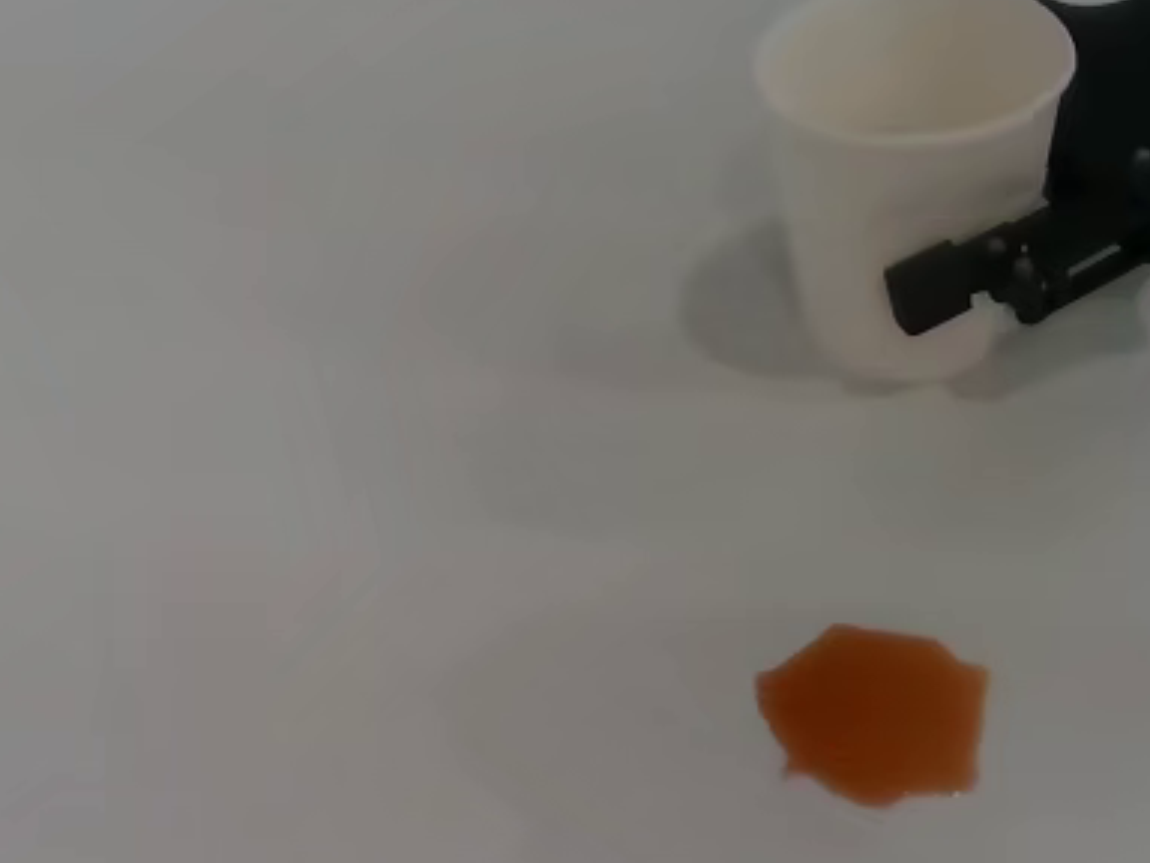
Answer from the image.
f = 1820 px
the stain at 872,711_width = 4.8 cm
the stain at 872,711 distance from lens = 39.1 cm
